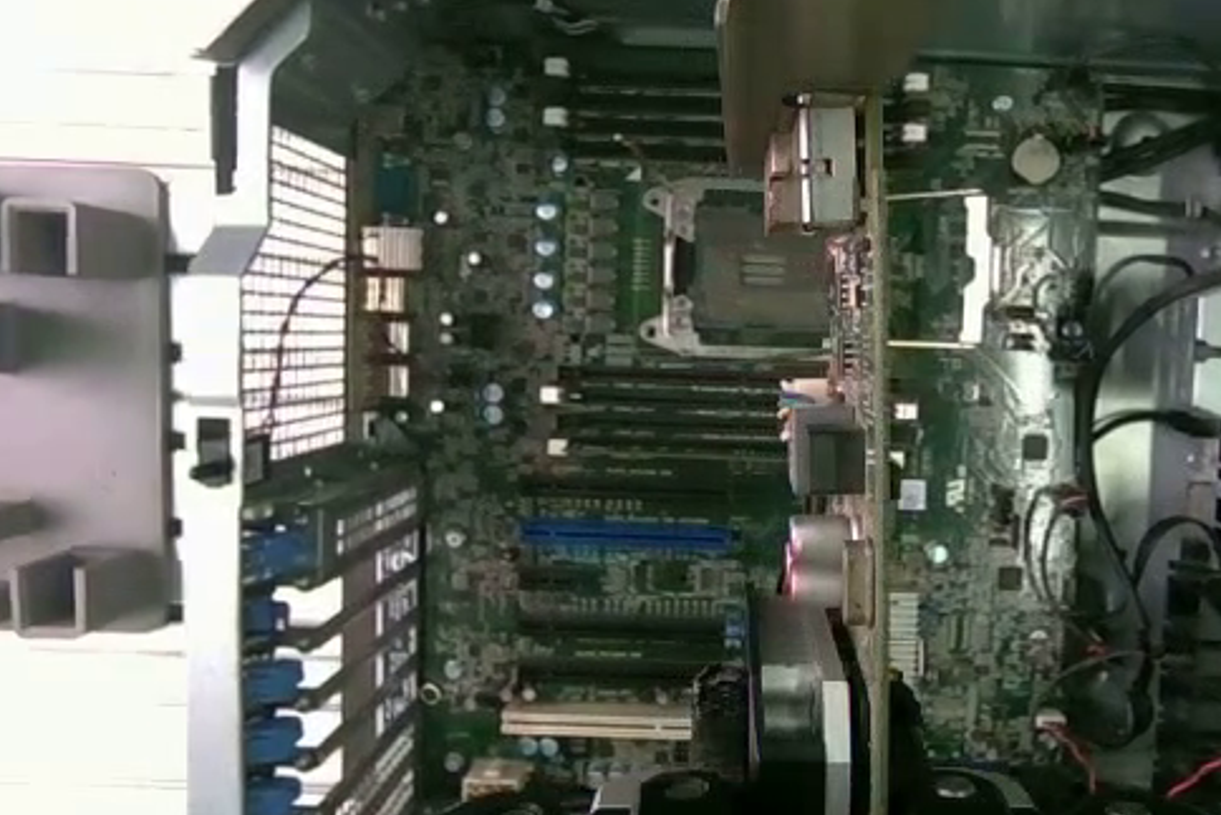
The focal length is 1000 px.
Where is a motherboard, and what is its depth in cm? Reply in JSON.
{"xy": [601, 367], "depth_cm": 42.3}
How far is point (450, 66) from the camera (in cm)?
41.7
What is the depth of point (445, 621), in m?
0.43
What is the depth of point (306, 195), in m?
0.34
